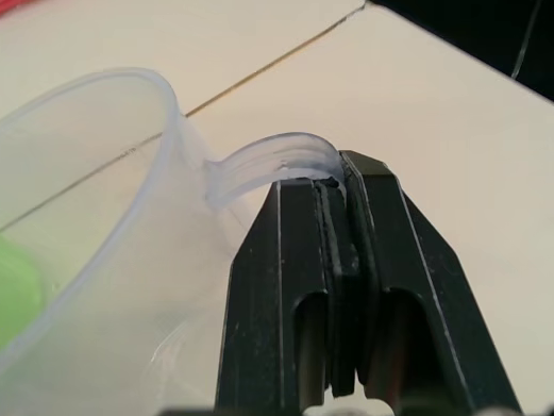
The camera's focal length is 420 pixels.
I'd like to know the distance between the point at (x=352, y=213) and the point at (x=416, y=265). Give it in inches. 0.5
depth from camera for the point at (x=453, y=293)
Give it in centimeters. 5.9
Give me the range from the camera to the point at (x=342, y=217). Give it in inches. 2.7
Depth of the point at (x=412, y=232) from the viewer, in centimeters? 6.5
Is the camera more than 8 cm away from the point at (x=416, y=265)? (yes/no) no
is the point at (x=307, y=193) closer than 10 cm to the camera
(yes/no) yes
